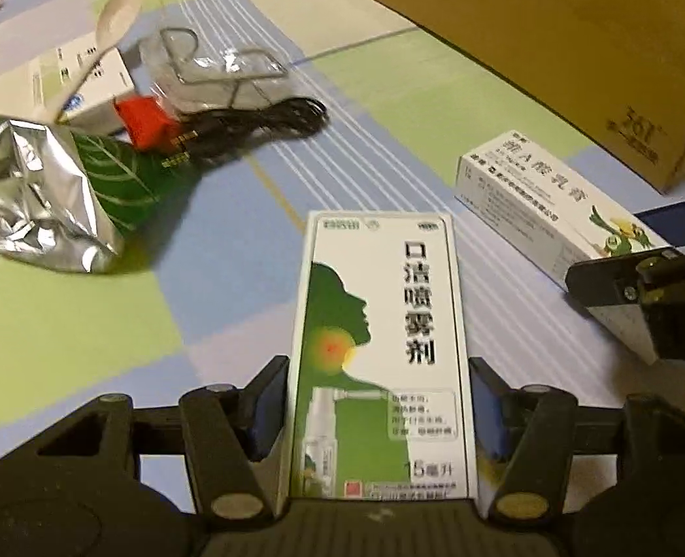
**Question:** Relative to the camera, is the spot at (210, 371) nearer than the spot at (578, 104)? Return a boolean.
**Answer:** True

**Question:** Relative to the camera, is the spot at (380, 197) nearer than the spot at (13, 16)? Return a boolean.
**Answer:** True

**Question:** Relative to the camera, is the spot at (357, 182) nearer than the spot at (510, 182)? Return a boolean.
**Answer:** False

**Question:** So how far away from us is the spot at (337, 131) in this picture, in cm? Tell me briefly.
**Answer:** 26.5 centimetres.

